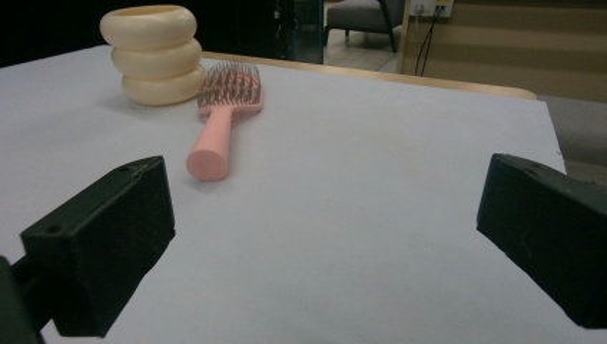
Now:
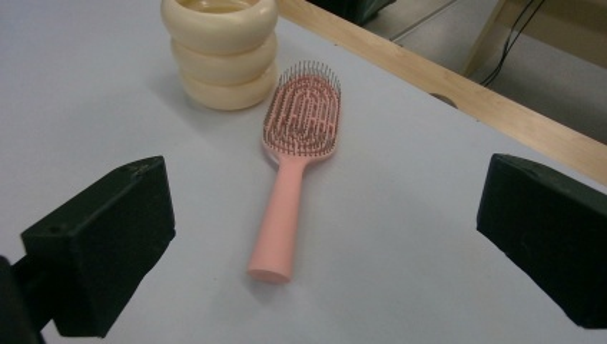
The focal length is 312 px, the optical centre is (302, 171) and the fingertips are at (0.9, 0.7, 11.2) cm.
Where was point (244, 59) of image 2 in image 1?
[172, 54]
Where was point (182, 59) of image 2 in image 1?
[122, 64]
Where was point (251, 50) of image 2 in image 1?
[177, 46]
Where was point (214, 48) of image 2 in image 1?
[145, 43]
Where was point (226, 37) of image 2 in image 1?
[154, 32]
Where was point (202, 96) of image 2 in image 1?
[143, 95]
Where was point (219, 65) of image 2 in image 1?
[153, 60]
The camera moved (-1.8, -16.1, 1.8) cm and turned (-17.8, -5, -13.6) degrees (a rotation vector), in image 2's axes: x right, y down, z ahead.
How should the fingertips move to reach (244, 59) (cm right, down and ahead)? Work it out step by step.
Same point in image 1: (172, 54)
Lens distortion: small
Without the rotation = (172, 54) rotated by (17.8, 5, 13.6) degrees = (229, -100)
Parallax in y = -100 − 59 = -159 px
Pixels from centre = -100 − 171 = -271 px
Depth = (focal length × move down − pixels from centre × move ahead) / parallax = (312 × (-16.1) − (-271) × 1.8) / (-159) = (-5023.2 − (-487.8)) / (-159) = -4535.4 / (-159) = 28.5 cm
Right of the camera = (x − centre x) × depth / focal length = (244 − 302) × 28.5 / 312 = -5.3 cm
Down from the camera = (y − centre y) × depth / focal length = (59 − 171) × 28.5 / 312 = -10.2 cm
Offset = (right, down, depth) − fingertips = (-5.3, -10.2, 28.5) − (0.9, 0.7, 11.2) = (-6.2, -10.9, 17.3) cm
Between the fingers? no
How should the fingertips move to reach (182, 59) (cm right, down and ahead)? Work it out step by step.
Same point in image 1: (122, 64)
Lens distortion: small
Without the rotation = (122, 64) rotated by (17.8, 5, 13.6) degrees = (172, -98)
Parallax in y = -98 − 59 = -157 px
Pixels from centre = -98 − 171 = -269 px
Depth = (focal length × move down − pixels from centre × move ahead) / parallax = (312 × (-16.1) − (-269) × 1.8) / (-157) = (-5023.2 − (-484.2)) / (-157) = -4539 / (-157) = 28.9 cm
Right of the camera ≈ -11.2 cm
Down from the camera ≈ -10.5 cm
Offset = (right, down, depth) − fingertips = (-11.2, -10.5, 28.9) − (0.9, 0.7, 11.2) = (-12.1, -11.2, 17.7) cm
Between the fingers? no
